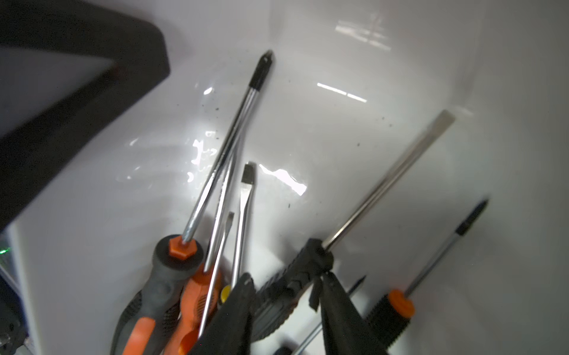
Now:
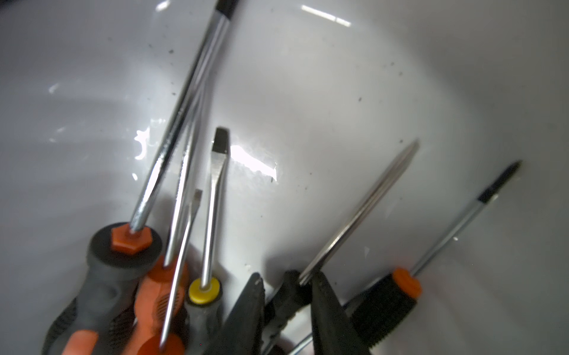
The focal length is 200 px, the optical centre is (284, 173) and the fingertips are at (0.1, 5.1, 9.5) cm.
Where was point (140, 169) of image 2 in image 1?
[191, 193]
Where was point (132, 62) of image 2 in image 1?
[189, 118]
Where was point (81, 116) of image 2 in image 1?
[151, 157]
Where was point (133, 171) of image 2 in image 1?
[186, 194]
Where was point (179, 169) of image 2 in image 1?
[219, 195]
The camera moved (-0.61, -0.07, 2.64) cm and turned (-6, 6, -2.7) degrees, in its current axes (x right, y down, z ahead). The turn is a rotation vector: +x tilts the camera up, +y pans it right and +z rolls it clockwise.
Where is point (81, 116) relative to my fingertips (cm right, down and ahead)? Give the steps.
Match in image 1: (151, 157)
Lens distortion: small
Corrected for the turn = (151, 157) rotated by (6, -6, 2.7) degrees = (117, 126)
Shift in x = 117 − 81 = 36 px
Pixels from centre = 117 − 284 = -167 px
Depth = (focal length × move right − pixels from centre × move ahead) / shift = (200 × (-0.61) − (-167) × 2.64) / 36 = (-122 − (-440.88)) / 36 = 318.88 / 36 = 8.9 cm
Right of the camera ≈ -9.1 cm
Down from the camera ≈ -2.4 cm
From the fingertips = (right, down, depth) − fingertips = (-9.1, -2.4, 8.9) − (0.1, 5.1, 9.5) = (-9.2, -7.5, -0.6) cm
Is that point where the fingertips would close? no
